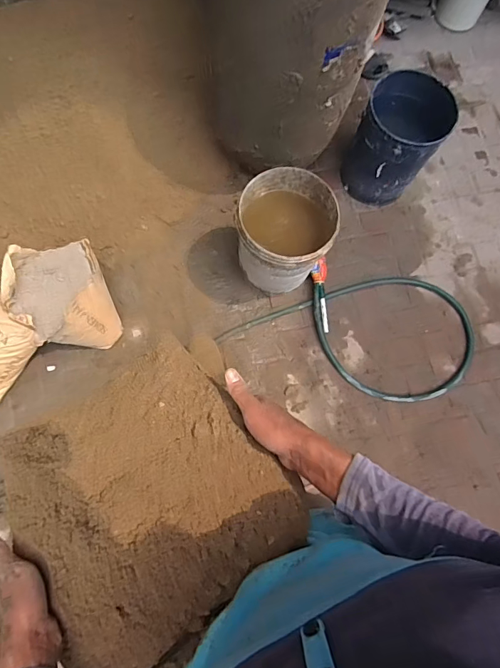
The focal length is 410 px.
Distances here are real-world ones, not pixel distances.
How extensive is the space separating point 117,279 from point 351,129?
114.4 centimetres

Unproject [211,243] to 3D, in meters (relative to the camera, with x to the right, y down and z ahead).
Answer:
(-0.155, -0.358, 1.638)

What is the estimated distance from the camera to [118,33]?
187.0 cm

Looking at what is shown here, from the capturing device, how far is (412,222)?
1789mm

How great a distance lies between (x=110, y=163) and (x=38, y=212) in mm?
340

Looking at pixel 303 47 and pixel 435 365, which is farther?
pixel 435 365

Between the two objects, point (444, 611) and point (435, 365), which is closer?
point (444, 611)

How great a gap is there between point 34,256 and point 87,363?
0.418 metres

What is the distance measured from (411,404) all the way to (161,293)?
1.041m

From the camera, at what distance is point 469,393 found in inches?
62.60

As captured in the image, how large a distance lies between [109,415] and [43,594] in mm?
207

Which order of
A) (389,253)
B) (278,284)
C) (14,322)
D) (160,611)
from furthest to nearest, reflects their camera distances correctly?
1. (389,253)
2. (278,284)
3. (14,322)
4. (160,611)

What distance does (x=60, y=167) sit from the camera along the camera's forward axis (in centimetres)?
154.3

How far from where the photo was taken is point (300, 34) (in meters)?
1.092

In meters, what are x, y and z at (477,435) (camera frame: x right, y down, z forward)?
(0.844, 0.379, 1.566)

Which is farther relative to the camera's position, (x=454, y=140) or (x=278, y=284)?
(x=454, y=140)

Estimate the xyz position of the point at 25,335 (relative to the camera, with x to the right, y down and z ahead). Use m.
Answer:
(-0.715, 0.005, 1.290)

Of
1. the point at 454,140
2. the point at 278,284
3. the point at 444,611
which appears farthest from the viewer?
the point at 454,140

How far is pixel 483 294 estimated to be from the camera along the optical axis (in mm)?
1742

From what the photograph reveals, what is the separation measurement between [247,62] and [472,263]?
119.2 cm

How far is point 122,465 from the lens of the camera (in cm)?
47.9

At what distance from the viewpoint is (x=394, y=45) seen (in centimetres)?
220.4

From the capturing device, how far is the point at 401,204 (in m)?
1.830
